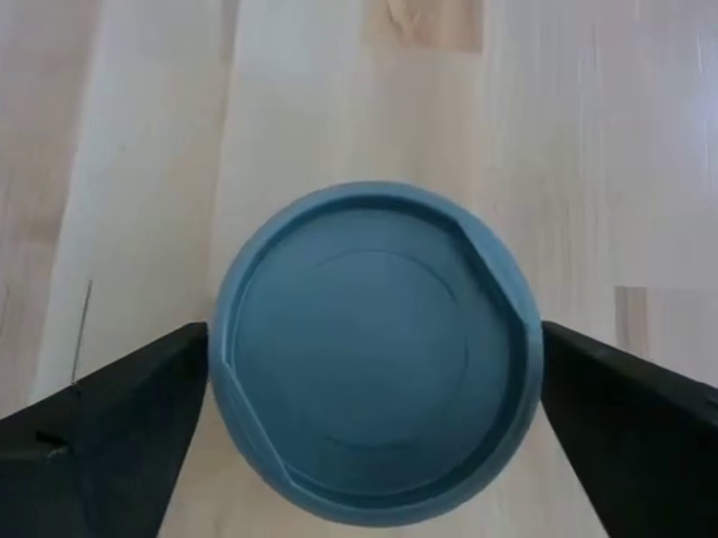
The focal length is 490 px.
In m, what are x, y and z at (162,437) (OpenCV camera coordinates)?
(-0.034, 0.029, 0.082)

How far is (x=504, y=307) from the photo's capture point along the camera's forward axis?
0.308 feet

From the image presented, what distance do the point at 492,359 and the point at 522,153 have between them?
0.300ft

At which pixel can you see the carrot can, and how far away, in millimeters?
(374, 392), 93 millimeters

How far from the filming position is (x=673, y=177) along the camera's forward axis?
0.546 ft

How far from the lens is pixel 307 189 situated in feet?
0.495

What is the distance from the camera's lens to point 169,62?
15.3cm

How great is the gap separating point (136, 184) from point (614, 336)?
0.153 m

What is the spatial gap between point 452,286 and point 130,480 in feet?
0.212

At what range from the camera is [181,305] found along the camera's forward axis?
5.49 inches

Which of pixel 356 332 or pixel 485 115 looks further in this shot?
pixel 485 115

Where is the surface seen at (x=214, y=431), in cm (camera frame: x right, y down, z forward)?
(-4.0, 4.5, 13.4)

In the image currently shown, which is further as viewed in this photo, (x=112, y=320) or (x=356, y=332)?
(x=112, y=320)

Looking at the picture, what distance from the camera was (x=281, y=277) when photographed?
94 mm

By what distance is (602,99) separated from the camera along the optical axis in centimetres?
16.9

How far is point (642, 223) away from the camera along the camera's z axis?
16.2 cm

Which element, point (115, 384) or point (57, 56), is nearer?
point (115, 384)

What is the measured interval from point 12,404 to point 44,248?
0.044 meters
